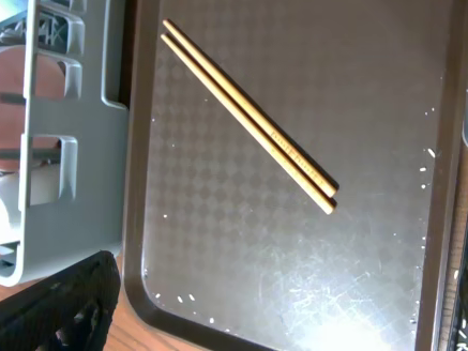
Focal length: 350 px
**How does the arm need to move the fingertips, in the gripper frame, to reach the brown tray at pixel (336, 40)?
A) right 4.0 cm, down 4.1 cm, forward 22.1 cm
B) left 4.0 cm, down 4.1 cm, forward 22.1 cm
C) left 4.0 cm, up 4.1 cm, forward 22.1 cm
D) right 4.0 cm, up 4.1 cm, forward 22.1 cm**
D) right 4.0 cm, up 4.1 cm, forward 22.1 cm

